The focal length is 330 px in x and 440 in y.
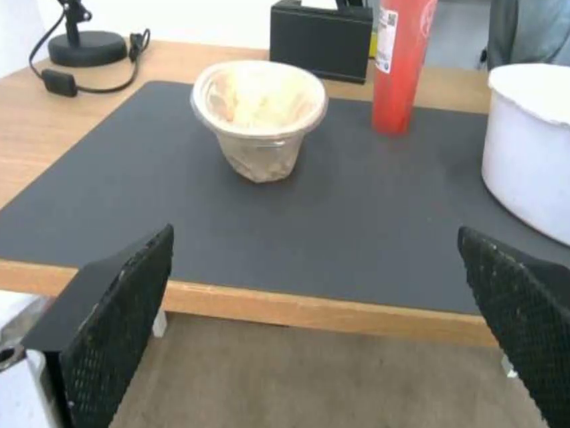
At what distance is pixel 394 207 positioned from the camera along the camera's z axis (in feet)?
1.205

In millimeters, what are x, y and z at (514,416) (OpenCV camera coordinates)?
(760, 502, 1080)

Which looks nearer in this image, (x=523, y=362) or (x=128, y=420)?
(x=523, y=362)

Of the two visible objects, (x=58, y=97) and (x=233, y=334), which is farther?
(x=233, y=334)

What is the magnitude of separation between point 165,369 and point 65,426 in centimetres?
112.7

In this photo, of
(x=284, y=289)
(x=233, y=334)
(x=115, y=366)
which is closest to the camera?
(x=115, y=366)

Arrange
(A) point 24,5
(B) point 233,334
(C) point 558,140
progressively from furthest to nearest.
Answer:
(B) point 233,334 → (A) point 24,5 → (C) point 558,140

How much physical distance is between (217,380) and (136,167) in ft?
2.645

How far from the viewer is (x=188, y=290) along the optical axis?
27.1 cm

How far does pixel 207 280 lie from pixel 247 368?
900mm

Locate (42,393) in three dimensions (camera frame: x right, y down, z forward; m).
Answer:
(-0.045, 0.025, 0.060)

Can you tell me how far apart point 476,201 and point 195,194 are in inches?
12.71

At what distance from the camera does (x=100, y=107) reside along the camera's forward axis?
1.700 feet

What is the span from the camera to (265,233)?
32.3cm

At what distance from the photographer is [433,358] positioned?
119.9cm

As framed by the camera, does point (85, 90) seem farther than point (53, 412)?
Yes

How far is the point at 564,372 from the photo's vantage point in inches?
2.95

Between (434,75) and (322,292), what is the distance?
2.098 feet

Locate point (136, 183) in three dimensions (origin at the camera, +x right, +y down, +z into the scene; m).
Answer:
(-0.168, -0.026, 0.370)

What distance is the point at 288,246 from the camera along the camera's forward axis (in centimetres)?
31.2

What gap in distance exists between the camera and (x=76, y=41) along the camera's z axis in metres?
0.679

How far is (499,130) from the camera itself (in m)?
0.365

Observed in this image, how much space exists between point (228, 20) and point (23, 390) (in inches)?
33.63
